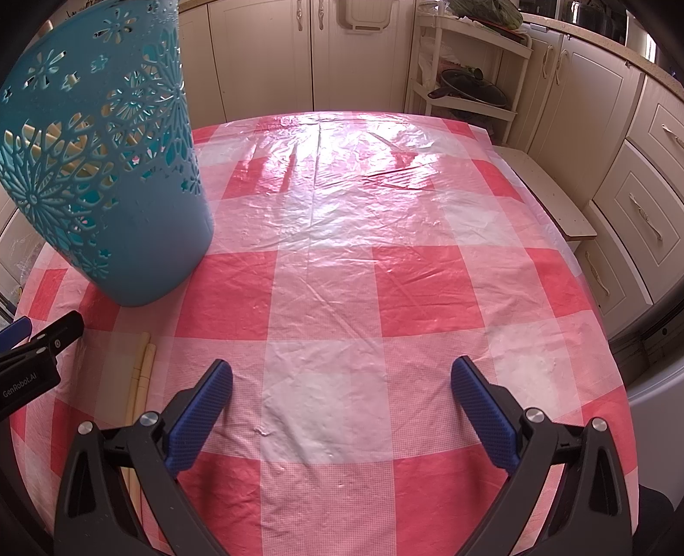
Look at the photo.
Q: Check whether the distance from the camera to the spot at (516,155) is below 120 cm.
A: Yes
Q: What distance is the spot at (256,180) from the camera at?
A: 19.6 cm
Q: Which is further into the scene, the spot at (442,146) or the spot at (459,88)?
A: The spot at (459,88)
